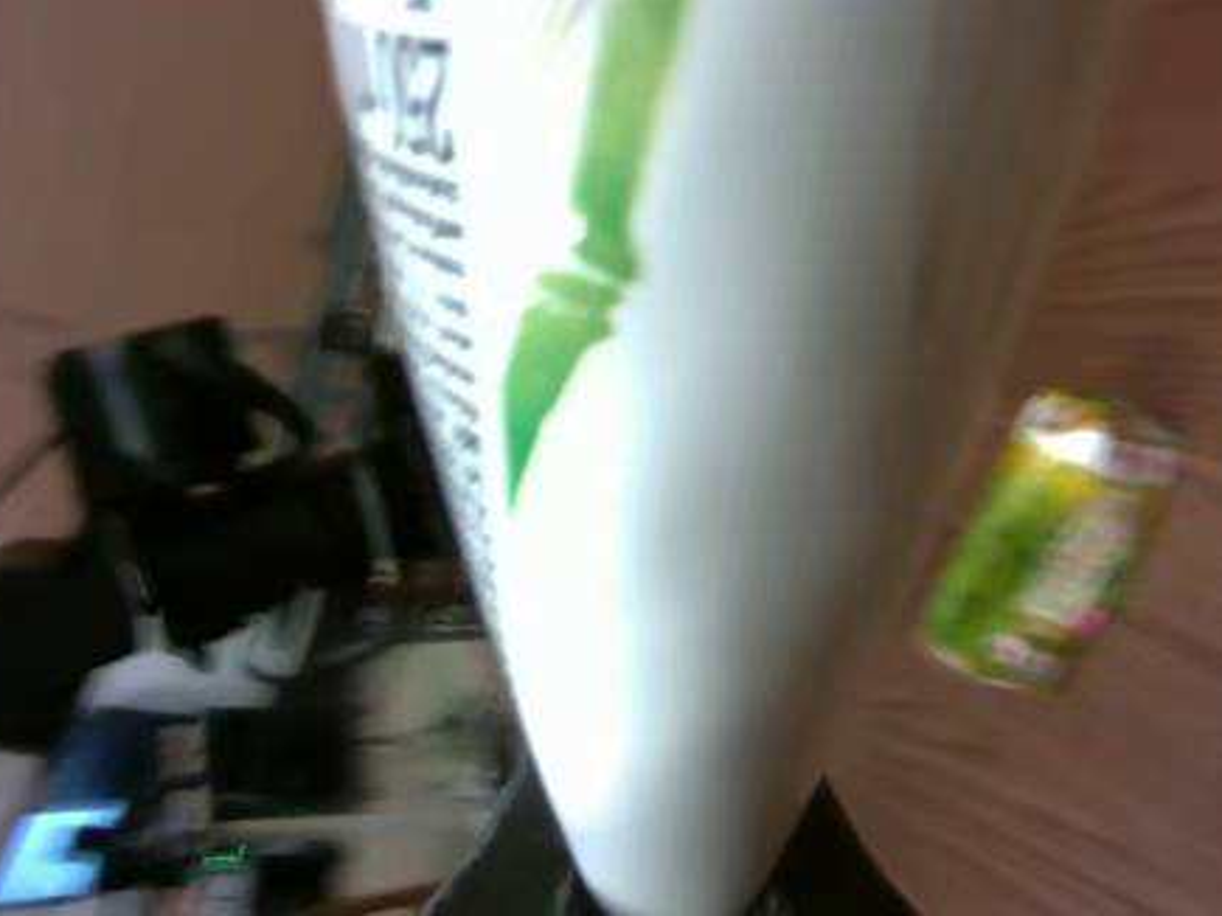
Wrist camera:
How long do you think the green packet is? Around 5.2 inches.
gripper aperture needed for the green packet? Around 2.8 inches.
